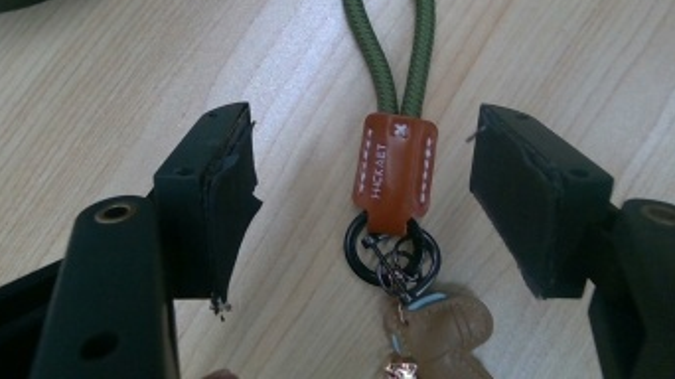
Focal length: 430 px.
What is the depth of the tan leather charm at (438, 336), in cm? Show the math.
Real size ≈ 3.3 cm
Endpoints: (391, 336), (488, 336)
Size in pixels = 488 - 391 = 97 px
Depth = focal length × real size / size in pixels = 430 × 3.3 / 97 = 14.6 cm
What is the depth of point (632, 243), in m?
0.067
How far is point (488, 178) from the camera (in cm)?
10.5
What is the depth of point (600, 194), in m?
0.075
